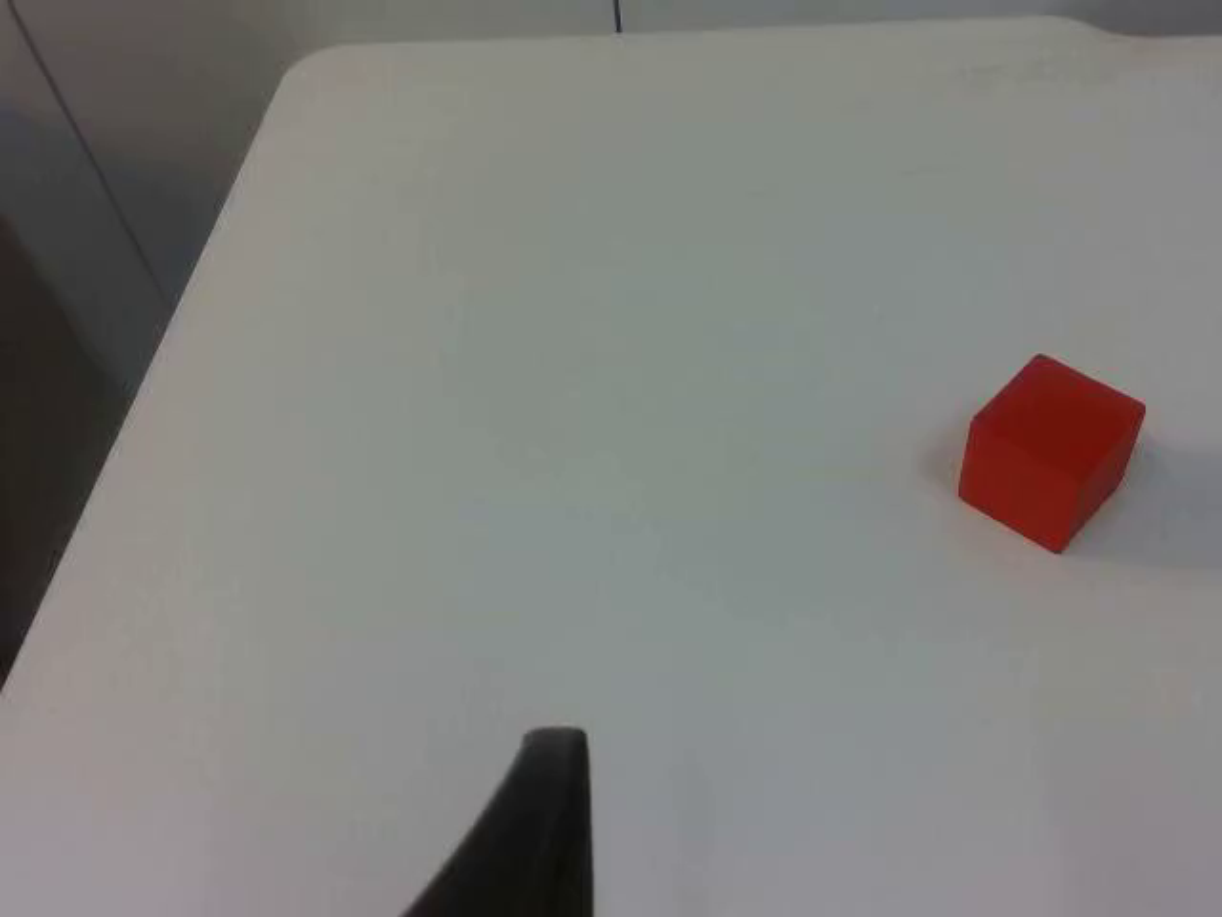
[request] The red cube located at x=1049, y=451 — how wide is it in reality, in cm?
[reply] 6.8 centimeters
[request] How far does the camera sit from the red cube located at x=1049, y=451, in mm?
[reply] 443 millimeters
